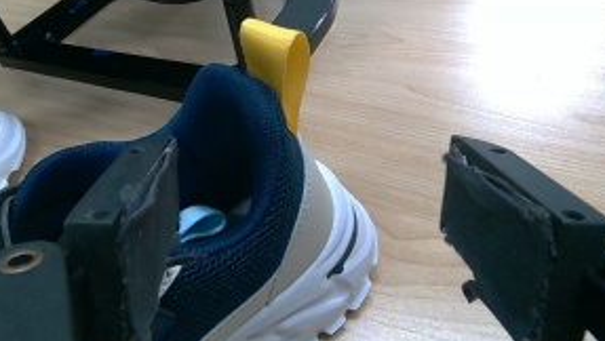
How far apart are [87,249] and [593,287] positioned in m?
0.074

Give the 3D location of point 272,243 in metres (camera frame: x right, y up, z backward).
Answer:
(-0.010, -0.023, -0.146)

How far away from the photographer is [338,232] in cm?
18.1

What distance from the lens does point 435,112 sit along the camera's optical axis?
0.276m

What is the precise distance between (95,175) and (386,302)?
0.129 metres

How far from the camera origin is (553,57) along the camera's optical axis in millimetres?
296

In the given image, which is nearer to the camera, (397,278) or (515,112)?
(397,278)

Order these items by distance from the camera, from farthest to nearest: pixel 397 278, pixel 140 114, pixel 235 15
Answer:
pixel 140 114 > pixel 235 15 > pixel 397 278

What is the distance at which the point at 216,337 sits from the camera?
5.99 inches

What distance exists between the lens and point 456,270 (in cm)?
20.9

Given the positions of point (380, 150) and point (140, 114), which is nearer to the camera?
point (380, 150)

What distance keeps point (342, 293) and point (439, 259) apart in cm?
5.3

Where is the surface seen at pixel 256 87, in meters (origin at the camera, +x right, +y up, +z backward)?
(-0.015, 0.026, -0.143)

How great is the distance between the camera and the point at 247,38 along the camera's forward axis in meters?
0.143

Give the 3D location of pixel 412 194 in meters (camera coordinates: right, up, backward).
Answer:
(0.055, -0.012, -0.238)

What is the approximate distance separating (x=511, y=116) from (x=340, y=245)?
0.480ft

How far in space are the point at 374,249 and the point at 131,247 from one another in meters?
0.143

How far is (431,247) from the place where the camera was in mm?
217

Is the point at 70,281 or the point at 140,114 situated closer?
the point at 70,281

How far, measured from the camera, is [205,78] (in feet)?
0.508

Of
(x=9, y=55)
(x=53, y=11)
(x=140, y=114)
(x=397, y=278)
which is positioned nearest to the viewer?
(x=397, y=278)

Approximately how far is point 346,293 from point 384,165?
8.7 centimetres

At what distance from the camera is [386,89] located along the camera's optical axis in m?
0.294
